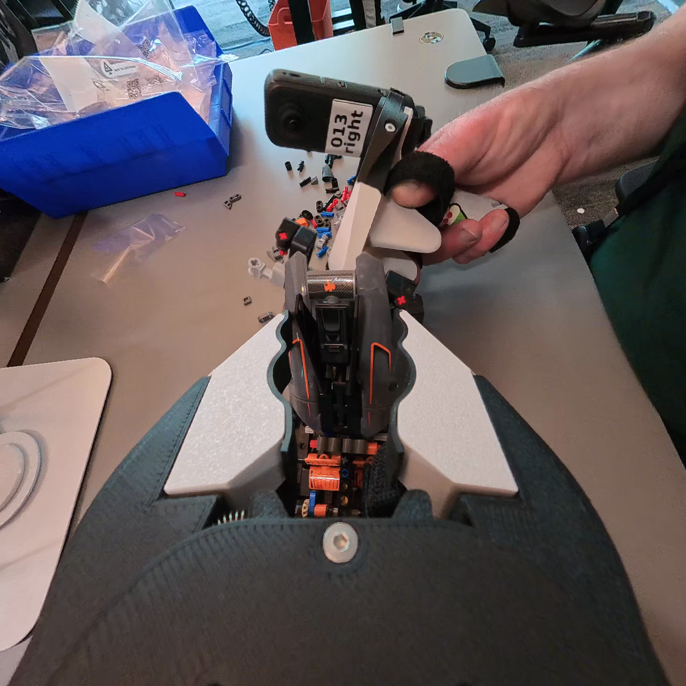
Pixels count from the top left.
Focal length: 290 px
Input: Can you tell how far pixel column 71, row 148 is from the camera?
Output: Around 12.9 in.
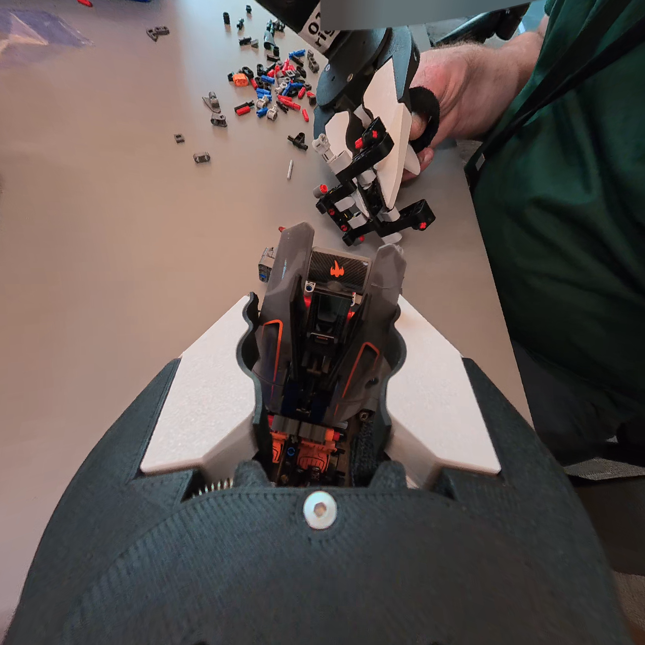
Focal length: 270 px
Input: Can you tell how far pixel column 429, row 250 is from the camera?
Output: Around 11.3 in.
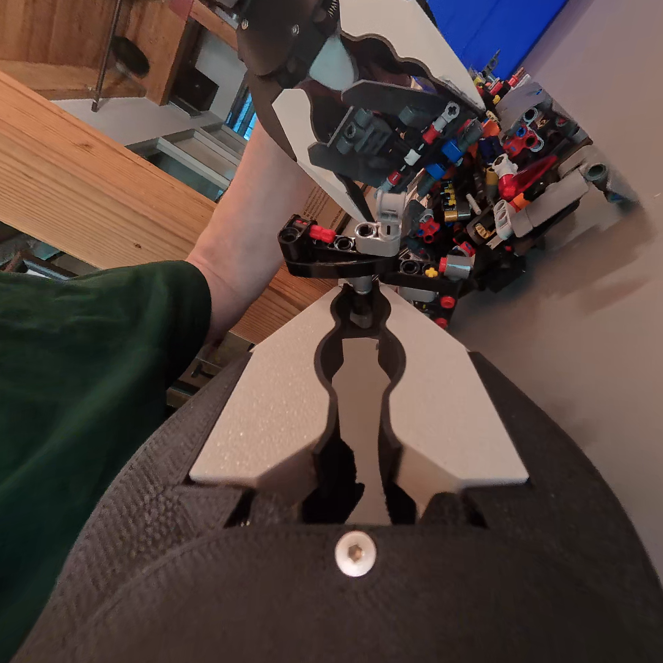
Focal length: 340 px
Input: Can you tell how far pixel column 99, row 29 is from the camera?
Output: Around 151.6 in.
